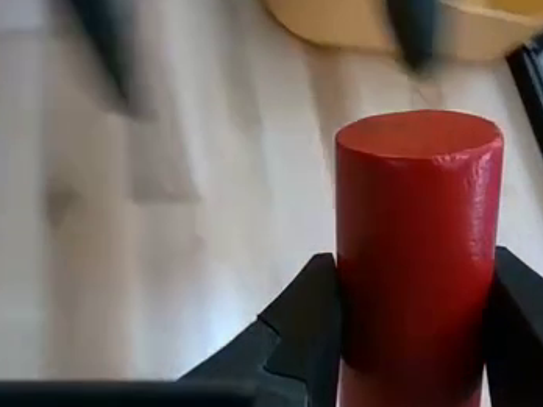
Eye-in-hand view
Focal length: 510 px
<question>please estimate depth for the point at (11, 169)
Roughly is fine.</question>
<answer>about 0.29 m</answer>
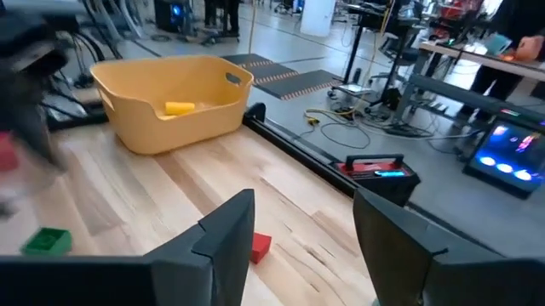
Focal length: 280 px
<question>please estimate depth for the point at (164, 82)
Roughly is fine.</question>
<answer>about 0.62 m</answer>
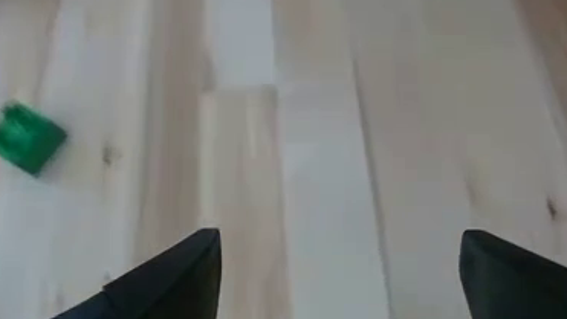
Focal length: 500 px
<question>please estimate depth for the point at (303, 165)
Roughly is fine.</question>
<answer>about 0.26 m</answer>
